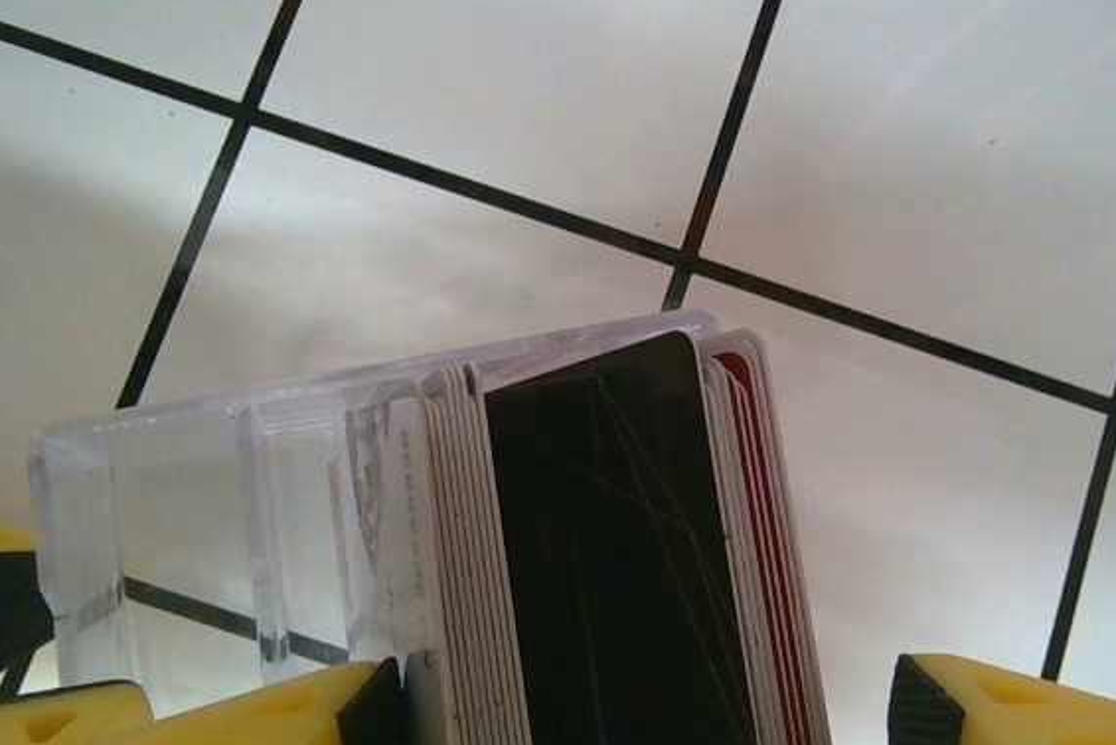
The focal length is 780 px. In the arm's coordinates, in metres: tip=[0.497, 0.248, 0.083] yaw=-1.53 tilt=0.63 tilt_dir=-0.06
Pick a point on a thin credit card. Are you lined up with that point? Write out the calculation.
Thin credit card: at (623, 599)
Spot straight below the gripper: (646, 699)
Gap right in the image ≈ -0.003 m
Gap up in the image ≈ 0.012 m
Image right, in the arm's axes = (cos(yaw), sin(yaw)) = (cos(-1.53), sin(-1.53)) = (0.041, -0.999)
Image up, in the arm's axes = (-sin(yaw), cos(yaw)) = (0.999, 0.041)
Move = gap right × image right + gap up × image up = -0.003 × (0.041, -0.999) + 0.012 × (0.999, 0.041) = (0.012, 0.003) m
Goal = tip + move = (0.497, 0.248) + (0.012, 0.003) = (0.509, 0.251) m
Length of the move = √(0.012² + 0.003²) = 0.012 m
Lined up (within 0.02 m)? 0.012 < 0.02, so yes
